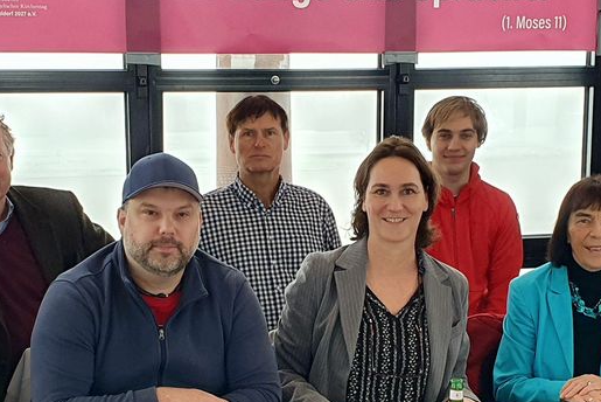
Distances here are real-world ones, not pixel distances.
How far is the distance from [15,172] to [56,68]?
46 cm

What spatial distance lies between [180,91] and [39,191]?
1.10 m

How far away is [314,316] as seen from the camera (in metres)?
2.86

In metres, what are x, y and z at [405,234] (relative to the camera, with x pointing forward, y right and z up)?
(2.87, 0.29, -0.09)

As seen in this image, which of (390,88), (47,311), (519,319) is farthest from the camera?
(390,88)

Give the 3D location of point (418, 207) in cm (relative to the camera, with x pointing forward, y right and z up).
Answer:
(288, 33, -2)

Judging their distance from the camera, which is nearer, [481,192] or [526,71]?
[481,192]

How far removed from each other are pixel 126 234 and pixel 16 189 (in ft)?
3.15

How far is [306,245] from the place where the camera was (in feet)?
12.3

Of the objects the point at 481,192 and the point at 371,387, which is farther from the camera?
the point at 481,192

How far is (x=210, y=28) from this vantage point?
171 inches

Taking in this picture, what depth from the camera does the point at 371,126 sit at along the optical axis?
470cm

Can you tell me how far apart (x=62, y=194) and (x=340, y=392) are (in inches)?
49.7

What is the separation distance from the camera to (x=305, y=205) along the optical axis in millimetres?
3801

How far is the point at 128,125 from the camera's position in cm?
434

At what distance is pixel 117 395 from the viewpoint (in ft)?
7.93

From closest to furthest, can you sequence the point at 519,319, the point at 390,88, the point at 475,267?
the point at 519,319
the point at 475,267
the point at 390,88

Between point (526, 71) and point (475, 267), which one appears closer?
point (475, 267)

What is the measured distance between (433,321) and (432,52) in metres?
2.08

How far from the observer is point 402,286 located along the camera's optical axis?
9.48ft

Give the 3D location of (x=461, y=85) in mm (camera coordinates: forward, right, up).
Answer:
(4734, 725, 515)

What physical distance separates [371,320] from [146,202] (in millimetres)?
702

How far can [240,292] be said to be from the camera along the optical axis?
2658mm
